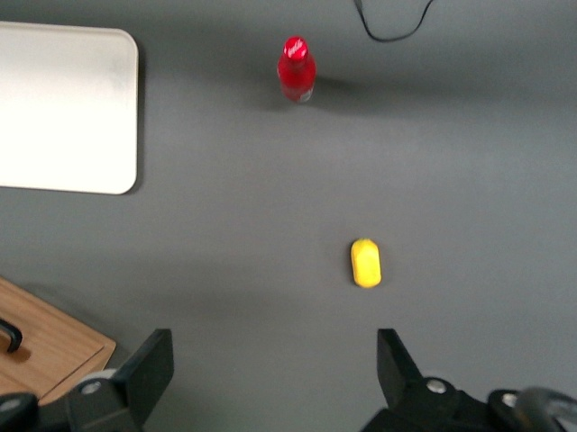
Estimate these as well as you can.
<question>Estimate the offset from the camera to the bottle in cm, expressed along x right, y down, z forward.</question>
<answer>(0.3, -17.7, 41.1)</answer>
